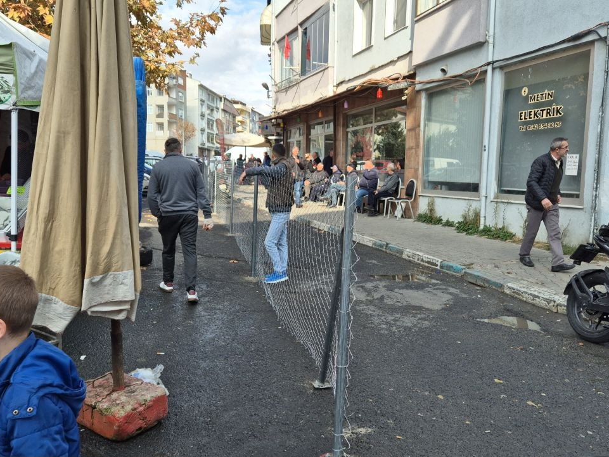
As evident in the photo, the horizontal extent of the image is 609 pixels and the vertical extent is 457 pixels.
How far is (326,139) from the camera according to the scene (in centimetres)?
2045

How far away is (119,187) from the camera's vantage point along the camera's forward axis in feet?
8.89

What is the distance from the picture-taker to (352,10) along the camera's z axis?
16.7 m

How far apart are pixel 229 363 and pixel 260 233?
147 inches

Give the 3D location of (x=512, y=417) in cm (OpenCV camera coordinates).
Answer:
(140, 127, 327)

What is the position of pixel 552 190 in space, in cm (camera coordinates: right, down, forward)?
(365, -56, 711)

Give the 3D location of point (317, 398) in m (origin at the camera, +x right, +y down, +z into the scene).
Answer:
(0.09, 1.22, 3.53)

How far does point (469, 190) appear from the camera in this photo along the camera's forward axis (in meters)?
11.5

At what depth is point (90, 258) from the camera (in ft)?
8.73

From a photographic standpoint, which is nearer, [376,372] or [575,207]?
[376,372]

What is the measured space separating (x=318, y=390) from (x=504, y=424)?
1294mm

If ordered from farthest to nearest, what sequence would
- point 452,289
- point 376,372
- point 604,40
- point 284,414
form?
point 604,40, point 452,289, point 376,372, point 284,414

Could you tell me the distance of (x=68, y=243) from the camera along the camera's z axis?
104 inches

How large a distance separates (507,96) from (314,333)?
326 inches

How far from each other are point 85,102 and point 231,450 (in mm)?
2130

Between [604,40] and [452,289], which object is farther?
[604,40]

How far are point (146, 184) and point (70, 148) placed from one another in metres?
16.0

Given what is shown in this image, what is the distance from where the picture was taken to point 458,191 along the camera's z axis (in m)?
11.9

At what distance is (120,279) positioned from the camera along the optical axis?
108 inches

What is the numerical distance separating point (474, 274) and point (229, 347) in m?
4.15

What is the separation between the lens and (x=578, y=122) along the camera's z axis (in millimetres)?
8775

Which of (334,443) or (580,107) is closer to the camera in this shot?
(334,443)

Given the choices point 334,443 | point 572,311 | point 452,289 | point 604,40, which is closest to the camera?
point 334,443
